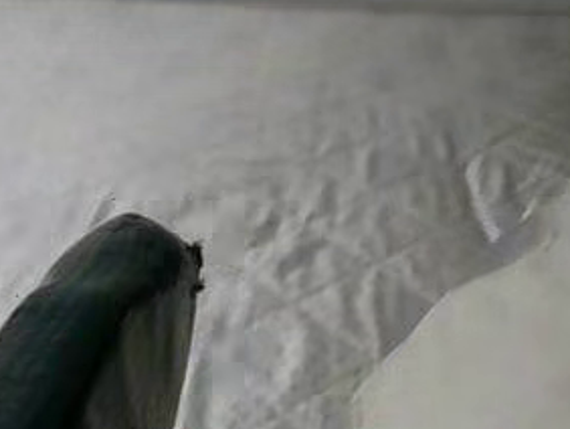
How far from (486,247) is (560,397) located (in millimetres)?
406

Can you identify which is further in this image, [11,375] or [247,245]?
[247,245]

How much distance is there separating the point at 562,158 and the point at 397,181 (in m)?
0.205

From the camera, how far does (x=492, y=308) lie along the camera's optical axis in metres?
0.478

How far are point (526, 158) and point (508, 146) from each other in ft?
0.117

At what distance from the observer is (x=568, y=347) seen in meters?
0.424

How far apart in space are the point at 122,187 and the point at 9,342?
0.835 metres

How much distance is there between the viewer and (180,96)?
1087 mm

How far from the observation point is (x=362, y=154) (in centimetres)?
95.0

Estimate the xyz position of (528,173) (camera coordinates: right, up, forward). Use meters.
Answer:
(0.274, 0.046, 0.910)

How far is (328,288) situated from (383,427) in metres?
0.321

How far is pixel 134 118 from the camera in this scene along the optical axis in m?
1.036

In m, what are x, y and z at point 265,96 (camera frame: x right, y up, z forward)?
(-0.024, 0.153, 1.086)

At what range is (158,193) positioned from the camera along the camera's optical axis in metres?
0.885

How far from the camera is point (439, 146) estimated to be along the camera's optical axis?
96.7cm

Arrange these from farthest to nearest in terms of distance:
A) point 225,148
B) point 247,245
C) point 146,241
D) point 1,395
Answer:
point 225,148
point 247,245
point 146,241
point 1,395

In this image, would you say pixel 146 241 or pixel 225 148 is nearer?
pixel 146 241

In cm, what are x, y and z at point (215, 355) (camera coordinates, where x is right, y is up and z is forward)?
(-5.5, -11.3, 67.1)

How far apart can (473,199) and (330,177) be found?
0.520 ft

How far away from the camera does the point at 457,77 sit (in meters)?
1.134

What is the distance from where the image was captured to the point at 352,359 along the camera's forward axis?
26.11 inches

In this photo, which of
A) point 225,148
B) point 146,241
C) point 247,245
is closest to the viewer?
point 146,241

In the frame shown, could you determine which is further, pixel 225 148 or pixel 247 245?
pixel 225 148
